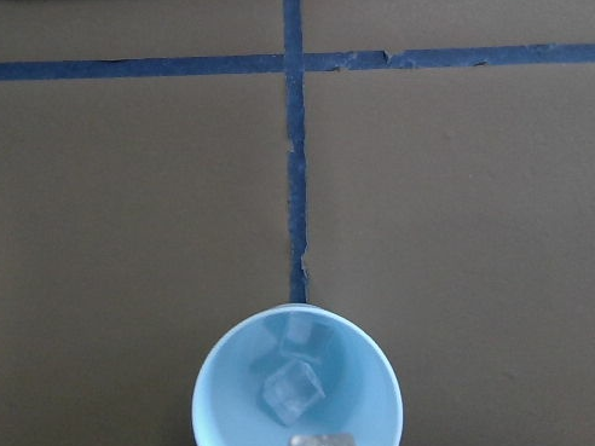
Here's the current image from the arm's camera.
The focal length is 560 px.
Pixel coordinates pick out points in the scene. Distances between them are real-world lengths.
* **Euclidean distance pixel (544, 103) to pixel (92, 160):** 0.237 m.
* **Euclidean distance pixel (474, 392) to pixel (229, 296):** 0.134 m.
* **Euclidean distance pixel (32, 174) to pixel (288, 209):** 0.137 m.
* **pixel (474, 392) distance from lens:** 0.290 m.
